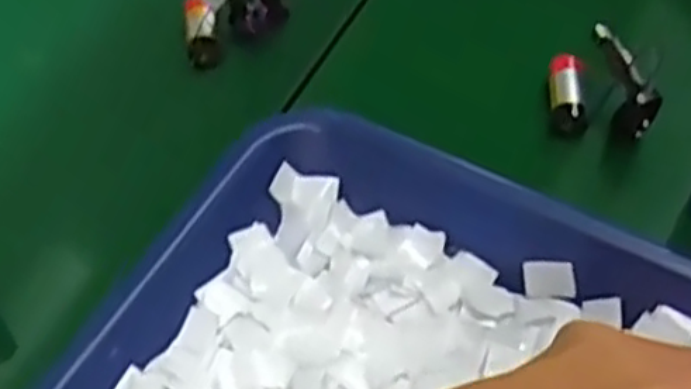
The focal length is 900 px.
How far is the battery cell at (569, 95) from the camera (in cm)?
42.2
